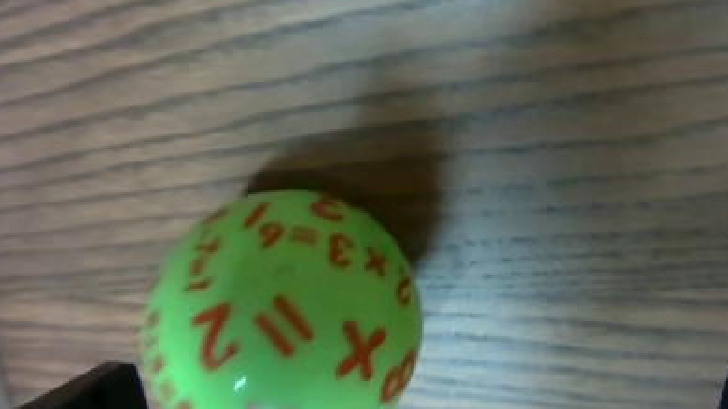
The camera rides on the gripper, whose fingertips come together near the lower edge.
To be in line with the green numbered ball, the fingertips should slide 2.7 centimeters left.
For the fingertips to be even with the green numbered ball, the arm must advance 2.5 centimeters.
